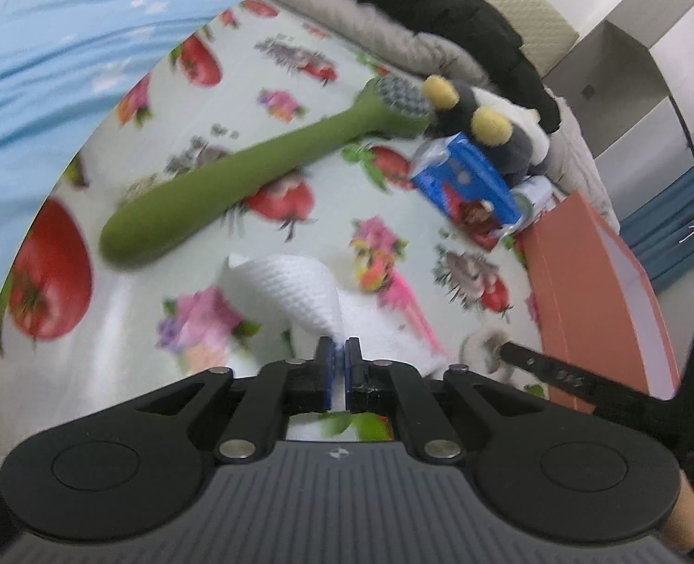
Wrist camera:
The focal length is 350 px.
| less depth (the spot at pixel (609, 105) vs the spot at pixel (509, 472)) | spot at pixel (509, 472) |
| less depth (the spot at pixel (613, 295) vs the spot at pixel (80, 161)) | spot at pixel (80, 161) |
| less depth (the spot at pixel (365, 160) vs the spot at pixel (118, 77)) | spot at pixel (118, 77) |
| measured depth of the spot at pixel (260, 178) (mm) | 248 |
